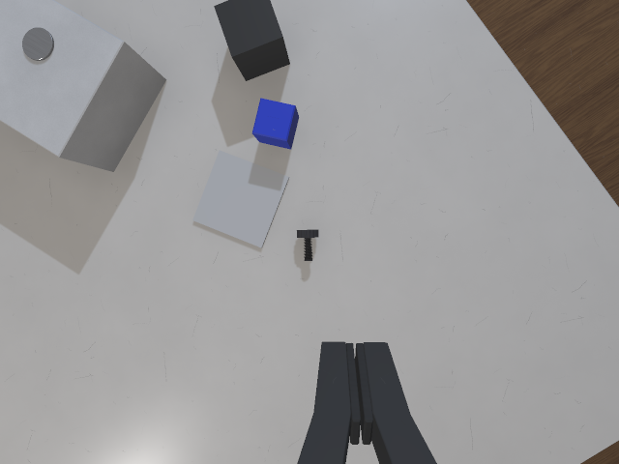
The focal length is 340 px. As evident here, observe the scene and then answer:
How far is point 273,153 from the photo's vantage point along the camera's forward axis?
311mm

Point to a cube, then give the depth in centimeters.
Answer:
(276, 123), 28.0 centimeters

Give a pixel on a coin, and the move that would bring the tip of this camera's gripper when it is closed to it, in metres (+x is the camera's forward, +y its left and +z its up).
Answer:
[38, 43], offset (0.141, 0.219, 0.182)

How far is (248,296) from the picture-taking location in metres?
0.313

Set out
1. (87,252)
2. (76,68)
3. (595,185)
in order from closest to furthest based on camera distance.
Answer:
(76,68)
(595,185)
(87,252)

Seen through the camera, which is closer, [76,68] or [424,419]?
[76,68]

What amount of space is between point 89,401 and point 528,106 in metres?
0.483

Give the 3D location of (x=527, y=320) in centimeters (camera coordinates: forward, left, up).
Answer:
(29.5, -18.9, -7.7)

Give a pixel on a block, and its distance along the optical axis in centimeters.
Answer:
(252, 36), 26.8 centimeters

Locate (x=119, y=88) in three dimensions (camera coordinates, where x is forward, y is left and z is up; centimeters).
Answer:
(27.3, 15.3, 11.5)

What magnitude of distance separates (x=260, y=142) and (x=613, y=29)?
3.529ft

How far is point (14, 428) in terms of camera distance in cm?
33.0

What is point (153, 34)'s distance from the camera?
31.9cm

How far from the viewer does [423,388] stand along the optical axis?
30.2 cm

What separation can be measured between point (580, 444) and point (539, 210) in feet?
0.669

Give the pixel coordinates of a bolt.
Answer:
(308, 242)

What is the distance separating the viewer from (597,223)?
0.954ft

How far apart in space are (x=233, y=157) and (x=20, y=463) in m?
0.361

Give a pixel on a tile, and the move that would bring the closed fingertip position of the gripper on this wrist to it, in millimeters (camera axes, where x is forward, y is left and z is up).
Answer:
(241,198), offset (195, 77, 72)

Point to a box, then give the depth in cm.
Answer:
(73, 85), 25.6 cm

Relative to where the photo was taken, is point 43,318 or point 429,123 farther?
point 43,318

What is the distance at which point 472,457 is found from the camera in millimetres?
298

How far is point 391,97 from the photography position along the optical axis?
30.3 cm
